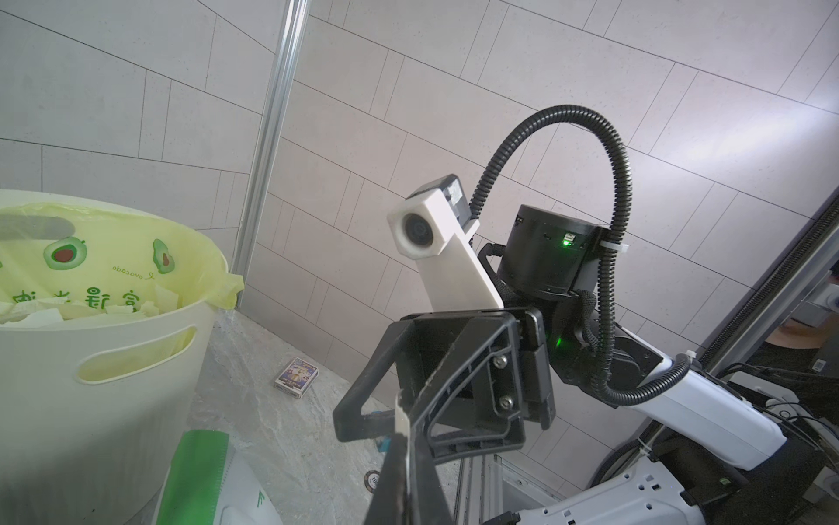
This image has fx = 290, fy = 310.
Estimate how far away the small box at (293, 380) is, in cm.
63.5
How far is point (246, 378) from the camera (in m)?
0.600
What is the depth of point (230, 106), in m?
0.586
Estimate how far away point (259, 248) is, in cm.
78.2
